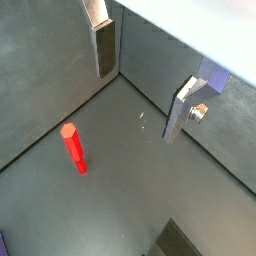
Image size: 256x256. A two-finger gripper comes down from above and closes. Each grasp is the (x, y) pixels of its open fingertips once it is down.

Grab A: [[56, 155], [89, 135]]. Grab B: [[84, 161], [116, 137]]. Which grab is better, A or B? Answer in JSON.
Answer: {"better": "A", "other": "misses"}

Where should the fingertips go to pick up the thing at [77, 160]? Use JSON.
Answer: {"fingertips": [[60, 153], [86, 137]]}

